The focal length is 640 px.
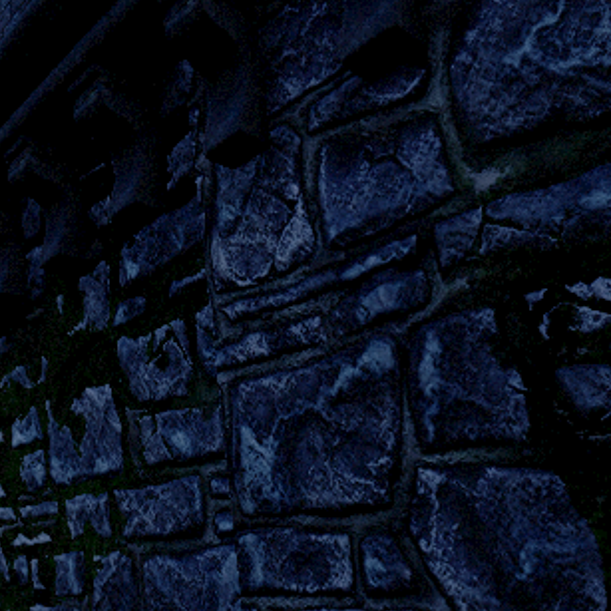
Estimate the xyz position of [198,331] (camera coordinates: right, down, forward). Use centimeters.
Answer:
(-63, 19, 393)

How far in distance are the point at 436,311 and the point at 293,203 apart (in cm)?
108

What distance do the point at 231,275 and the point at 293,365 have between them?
2.38 ft

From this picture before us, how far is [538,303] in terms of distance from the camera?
2408mm

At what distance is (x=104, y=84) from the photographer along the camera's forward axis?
4.26 meters

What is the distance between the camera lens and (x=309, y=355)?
10.7 ft

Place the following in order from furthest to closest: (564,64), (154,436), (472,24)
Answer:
(154,436) > (472,24) > (564,64)

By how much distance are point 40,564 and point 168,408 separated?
2224 mm

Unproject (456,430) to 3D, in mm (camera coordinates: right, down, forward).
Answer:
(639, 533, 2579)

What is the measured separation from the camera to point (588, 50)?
7.96 feet

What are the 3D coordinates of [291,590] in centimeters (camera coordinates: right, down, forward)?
(-7, 149, 314)

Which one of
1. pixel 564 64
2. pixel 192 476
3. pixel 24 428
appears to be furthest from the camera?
pixel 24 428

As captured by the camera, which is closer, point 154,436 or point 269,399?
point 269,399

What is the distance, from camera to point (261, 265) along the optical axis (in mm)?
3580

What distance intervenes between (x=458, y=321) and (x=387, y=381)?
17.7 inches

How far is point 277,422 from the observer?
335cm

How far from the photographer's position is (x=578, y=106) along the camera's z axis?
2420 millimetres

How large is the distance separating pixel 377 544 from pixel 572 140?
1864 mm

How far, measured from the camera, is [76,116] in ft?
14.4

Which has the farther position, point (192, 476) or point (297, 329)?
point (192, 476)

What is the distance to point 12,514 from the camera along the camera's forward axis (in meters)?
5.57

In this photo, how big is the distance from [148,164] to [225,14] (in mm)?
1063
